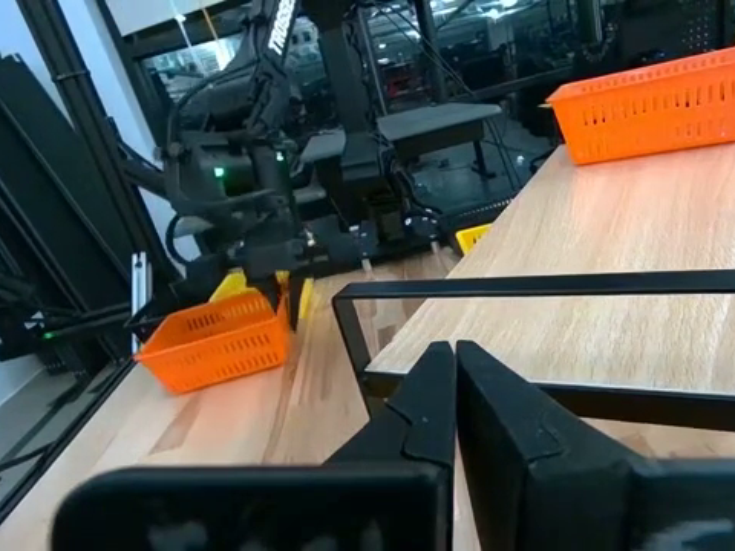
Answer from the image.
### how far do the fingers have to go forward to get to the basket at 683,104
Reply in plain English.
The approach-axis offset between the TCP and the basket at 683,104 is 31.0 centimeters.

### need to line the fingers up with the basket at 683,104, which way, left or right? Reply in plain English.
From the hand's current position, the basket at 683,104 is to the right.

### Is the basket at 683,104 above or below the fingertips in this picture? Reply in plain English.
In the picture, the basket at 683,104 is above the fingertips.

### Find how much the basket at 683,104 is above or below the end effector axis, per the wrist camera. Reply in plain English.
Relative to where the jaws point in the wrist view, the basket at 683,104 is 4.8 centimeters up.

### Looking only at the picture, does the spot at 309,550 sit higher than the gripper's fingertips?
No.

